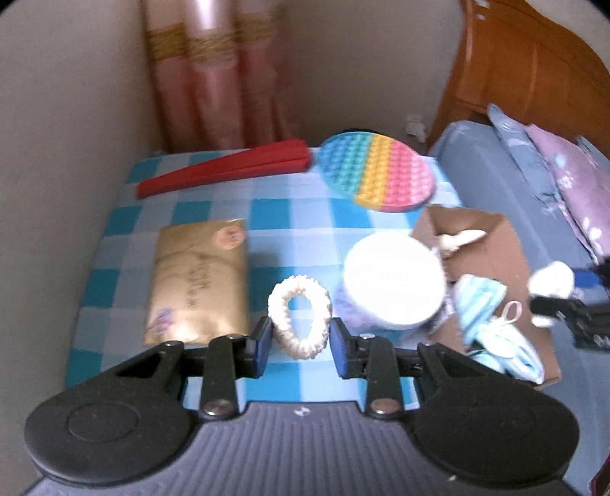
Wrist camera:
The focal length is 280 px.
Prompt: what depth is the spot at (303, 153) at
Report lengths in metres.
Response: 0.422 m

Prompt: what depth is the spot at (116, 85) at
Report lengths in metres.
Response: 0.320 m

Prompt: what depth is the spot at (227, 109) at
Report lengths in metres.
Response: 0.456 m

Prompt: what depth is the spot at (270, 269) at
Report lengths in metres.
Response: 0.325 m

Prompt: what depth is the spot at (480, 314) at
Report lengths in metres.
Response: 0.247 m

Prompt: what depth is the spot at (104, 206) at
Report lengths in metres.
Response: 0.343 m

